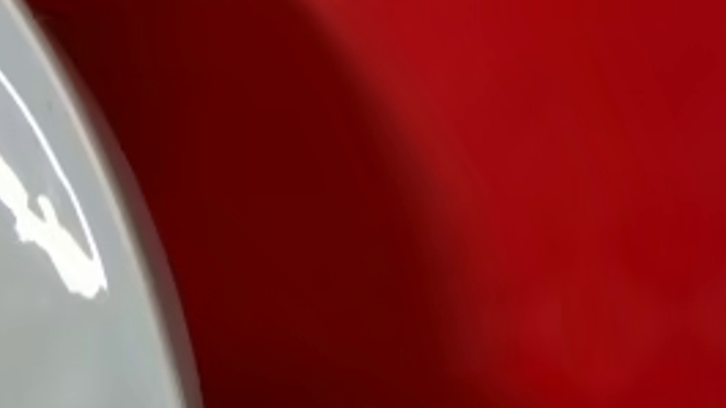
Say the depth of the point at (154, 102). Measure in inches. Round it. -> 4
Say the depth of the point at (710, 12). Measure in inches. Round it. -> 4
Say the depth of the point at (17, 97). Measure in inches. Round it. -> 4
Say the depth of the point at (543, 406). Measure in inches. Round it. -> 4
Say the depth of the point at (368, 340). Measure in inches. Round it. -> 4
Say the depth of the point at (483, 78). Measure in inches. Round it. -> 4
